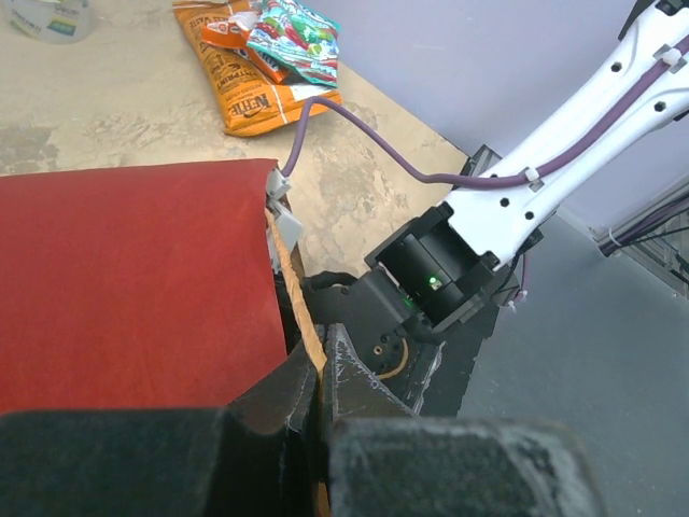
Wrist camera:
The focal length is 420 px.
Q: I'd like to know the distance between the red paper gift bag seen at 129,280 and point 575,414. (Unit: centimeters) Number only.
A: 58.9
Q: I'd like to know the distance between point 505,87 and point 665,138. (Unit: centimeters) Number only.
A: 26.5
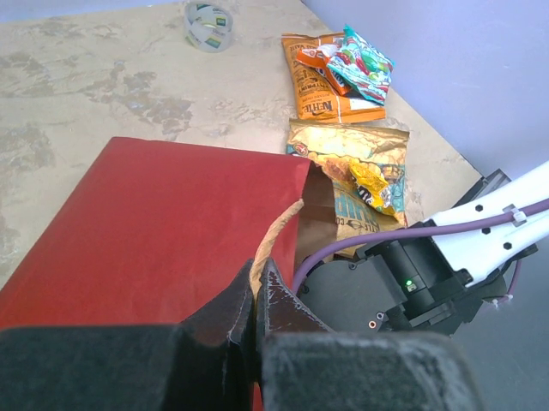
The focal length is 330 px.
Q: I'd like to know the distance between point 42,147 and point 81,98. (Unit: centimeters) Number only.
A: 10.9
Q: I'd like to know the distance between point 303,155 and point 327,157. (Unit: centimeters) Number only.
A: 4.3
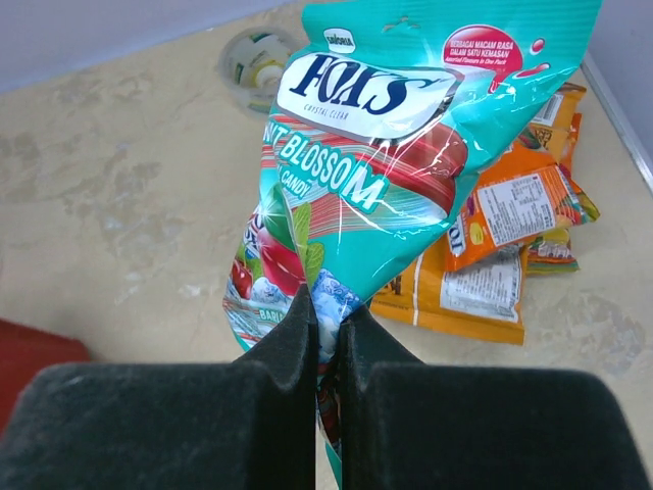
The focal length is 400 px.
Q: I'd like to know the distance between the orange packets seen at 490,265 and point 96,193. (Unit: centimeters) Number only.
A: 44.9
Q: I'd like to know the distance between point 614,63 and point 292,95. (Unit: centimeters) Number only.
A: 48.7
